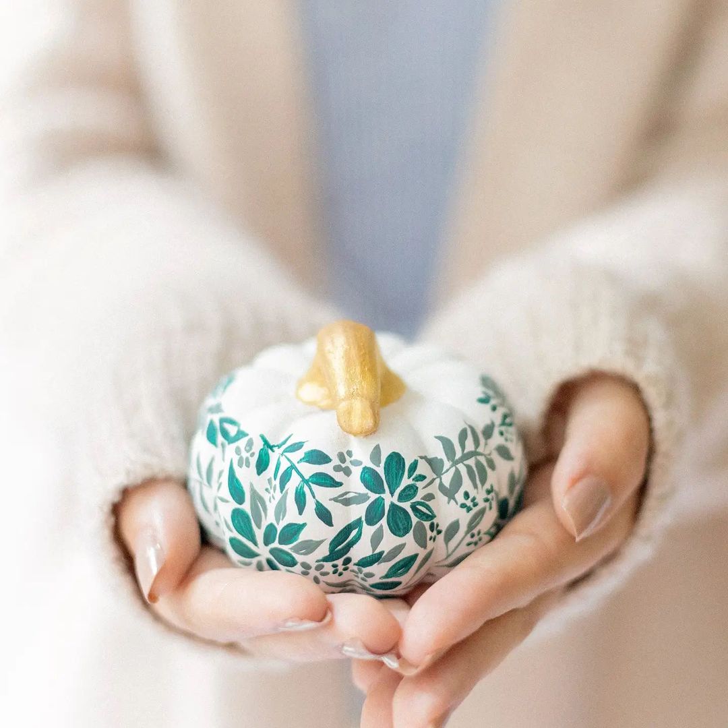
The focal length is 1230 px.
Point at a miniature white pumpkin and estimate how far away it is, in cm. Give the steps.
Location: (360, 473)
Edges: (191, 462), (522, 462)
Size in the image = 522 - 191 = 331 px
True size: about 7.6 cm
Depth = focal length * true size / size in the image = 1230 * 7.6 / 331 = 28.2 cm
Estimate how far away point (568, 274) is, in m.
0.35
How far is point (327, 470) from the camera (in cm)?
27.6
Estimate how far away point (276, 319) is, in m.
0.36
